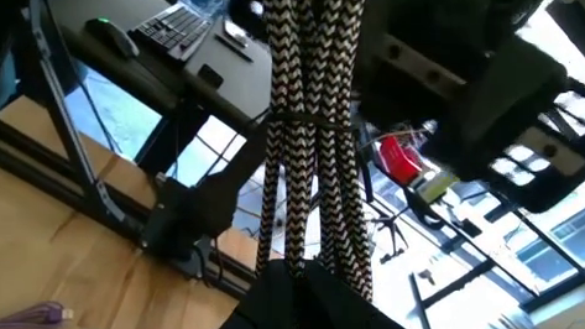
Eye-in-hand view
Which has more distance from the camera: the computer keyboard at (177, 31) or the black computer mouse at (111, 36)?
The computer keyboard
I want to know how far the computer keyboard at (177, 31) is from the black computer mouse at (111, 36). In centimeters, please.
27.7 centimetres
